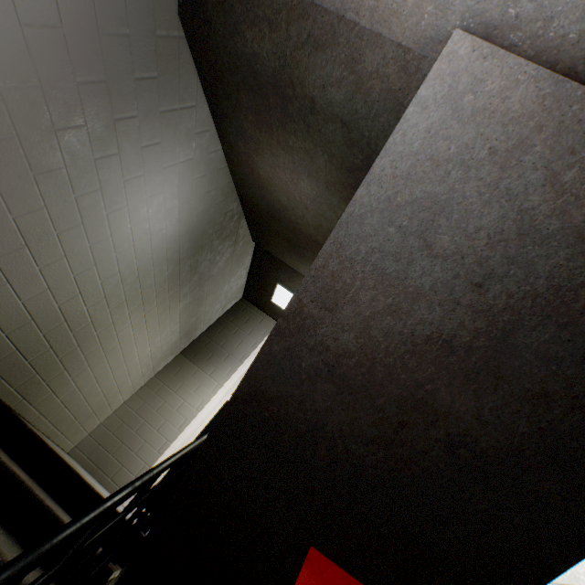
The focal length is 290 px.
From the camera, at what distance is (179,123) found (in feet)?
7.00

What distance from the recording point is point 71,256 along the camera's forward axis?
201 cm

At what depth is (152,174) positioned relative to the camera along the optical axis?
219 centimetres

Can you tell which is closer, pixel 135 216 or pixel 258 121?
pixel 258 121

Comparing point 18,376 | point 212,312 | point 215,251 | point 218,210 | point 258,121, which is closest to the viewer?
point 258,121

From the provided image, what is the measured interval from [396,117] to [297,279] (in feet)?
11.0

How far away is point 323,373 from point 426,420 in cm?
46

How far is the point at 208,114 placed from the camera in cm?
232

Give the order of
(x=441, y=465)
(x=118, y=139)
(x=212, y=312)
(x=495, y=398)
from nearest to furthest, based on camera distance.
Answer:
(x=495, y=398) < (x=441, y=465) < (x=118, y=139) < (x=212, y=312)

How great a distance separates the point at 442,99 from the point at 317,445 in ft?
4.95

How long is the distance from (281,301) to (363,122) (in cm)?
375

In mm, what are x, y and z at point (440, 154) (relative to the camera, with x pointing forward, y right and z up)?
(1051, 530, 497)

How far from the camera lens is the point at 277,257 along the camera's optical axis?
4.47 meters

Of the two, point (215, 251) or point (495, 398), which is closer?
point (495, 398)

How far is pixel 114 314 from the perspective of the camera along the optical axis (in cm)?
277

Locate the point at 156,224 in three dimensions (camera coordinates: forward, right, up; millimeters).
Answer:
(2539, -1178, 591)

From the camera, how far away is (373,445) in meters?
1.31

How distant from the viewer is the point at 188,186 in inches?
102

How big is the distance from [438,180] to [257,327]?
4598 mm

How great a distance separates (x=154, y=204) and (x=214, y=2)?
1365 mm

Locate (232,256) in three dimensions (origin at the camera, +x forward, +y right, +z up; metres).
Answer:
(4.26, -0.87, 0.53)

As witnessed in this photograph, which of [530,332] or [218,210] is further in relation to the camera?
[218,210]

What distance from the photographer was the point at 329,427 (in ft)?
4.46
